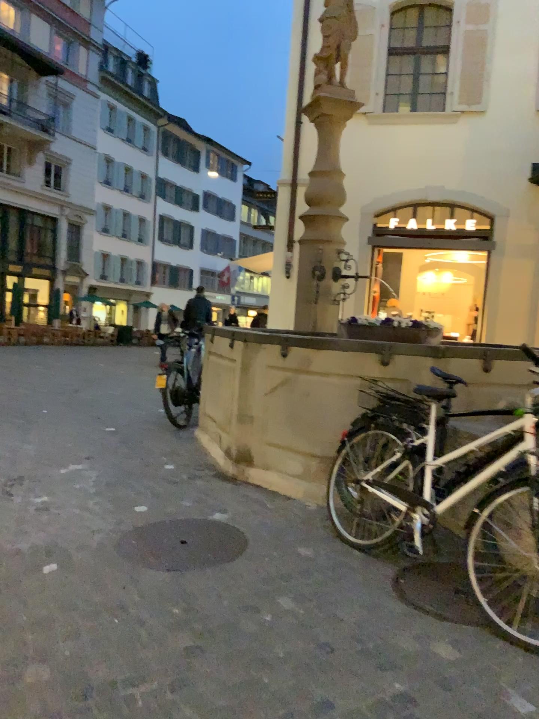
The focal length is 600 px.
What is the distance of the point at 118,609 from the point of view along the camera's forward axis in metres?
2.51

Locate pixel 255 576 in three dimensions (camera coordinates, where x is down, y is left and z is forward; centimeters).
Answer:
(108, 6, 286)

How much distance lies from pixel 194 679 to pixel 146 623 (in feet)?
1.36

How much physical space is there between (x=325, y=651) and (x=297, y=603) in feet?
1.16

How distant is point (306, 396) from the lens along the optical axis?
13.5 feet

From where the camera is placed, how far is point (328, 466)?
156 inches

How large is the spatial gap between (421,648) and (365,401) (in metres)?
1.72

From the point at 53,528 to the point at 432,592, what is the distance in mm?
2075

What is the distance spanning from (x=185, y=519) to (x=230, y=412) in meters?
1.14

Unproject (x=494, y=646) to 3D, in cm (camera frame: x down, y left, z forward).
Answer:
(115, -89, 234)

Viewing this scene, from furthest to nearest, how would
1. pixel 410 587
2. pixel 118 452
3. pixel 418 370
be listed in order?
1. pixel 118 452
2. pixel 418 370
3. pixel 410 587

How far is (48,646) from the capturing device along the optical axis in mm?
2254

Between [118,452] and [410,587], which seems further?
[118,452]

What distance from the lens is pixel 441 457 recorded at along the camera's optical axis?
9.80ft

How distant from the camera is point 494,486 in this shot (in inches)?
110

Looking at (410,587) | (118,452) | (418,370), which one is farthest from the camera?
(118,452)

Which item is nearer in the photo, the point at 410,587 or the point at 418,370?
the point at 410,587

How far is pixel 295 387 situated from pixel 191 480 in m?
1.03

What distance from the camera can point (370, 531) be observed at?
330cm

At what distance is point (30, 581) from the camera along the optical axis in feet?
9.04

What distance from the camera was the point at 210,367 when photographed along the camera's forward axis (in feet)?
15.7

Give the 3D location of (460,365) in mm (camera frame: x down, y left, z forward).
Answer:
(89, -1265, 3932)
